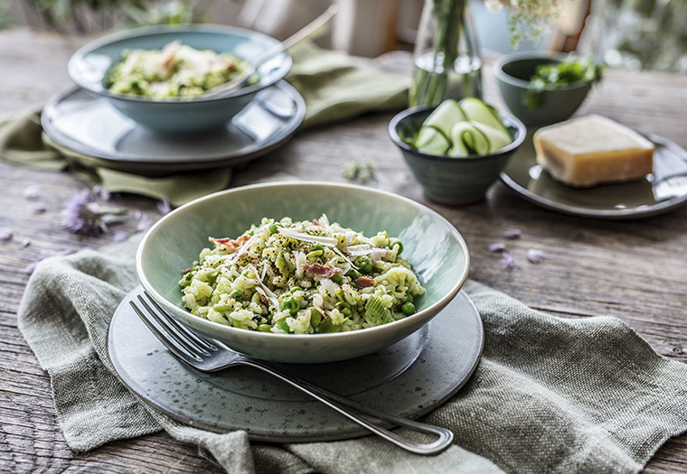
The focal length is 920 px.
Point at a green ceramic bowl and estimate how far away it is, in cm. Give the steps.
Pixel: (305, 203)
Edge pixels: (136, 255), (467, 263)
Size in pixels = √((467 - 136)² + (263 - 255)²) = 331 px
Actual size ≈ 21.8 cm
Depth = focal length × actual size / size in pixels = 920 × 21.8 / 331 = 60.6 cm
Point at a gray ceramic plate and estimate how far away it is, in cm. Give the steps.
Pixel: (290, 408)
Edge pixels: (130, 386), (475, 367)
Size in pixels = √((475 - 130)² + (386 - 367)²) = 346 px
Actual size ≈ 20.3 cm
Depth = focal length × actual size / size in pixels = 920 × 20.3 / 346 = 54.0 cm
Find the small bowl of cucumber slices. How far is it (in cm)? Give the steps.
Pixel: (456, 146)
Edge pixels: (398, 146), (521, 144)
Size in pixels = √((521 - 398)² + (146 - 144)²) = 123 px
Actual size ≈ 10.0 cm
Depth = focal length × actual size / size in pixels = 920 × 10.0 / 123 = 74.8 cm
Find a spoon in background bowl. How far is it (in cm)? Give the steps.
Pixel: (273, 51)
Edge pixels: (201, 97), (338, 8)
Size in pixels = √((338 - 201)² + (97 - 8)²) = 163 px
Actual size ≈ 14.8 cm
Depth = focal length × actual size / size in pixels = 920 × 14.8 / 163 = 83.5 cm
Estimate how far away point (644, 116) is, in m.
0.945
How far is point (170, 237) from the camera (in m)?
0.603
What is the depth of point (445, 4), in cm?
79.0
